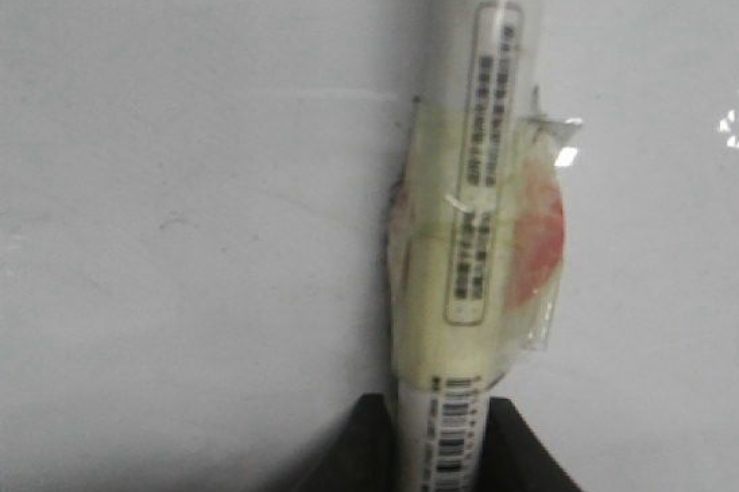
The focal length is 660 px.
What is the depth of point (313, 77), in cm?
10.3
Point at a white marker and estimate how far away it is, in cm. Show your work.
Pixel: (451, 250)
Opposite edges: (391, 275), (504, 287)
Size in pixels = √((504 - 391)² + (287 - 275)²) = 114 px
Actual size ≈ 1.7 cm
Distance = focal length × actual size / size in pixels = 660 × 1.7 / 114 = 9.8 cm
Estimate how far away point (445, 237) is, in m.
0.093
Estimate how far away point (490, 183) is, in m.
0.091
